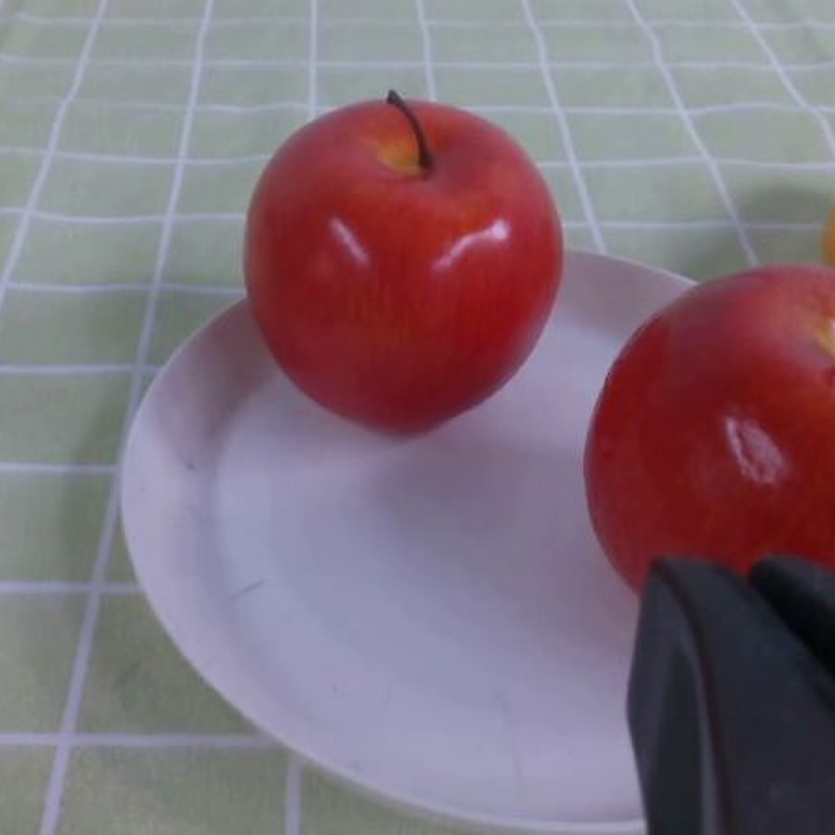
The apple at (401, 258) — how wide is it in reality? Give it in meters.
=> ~0.078 m.
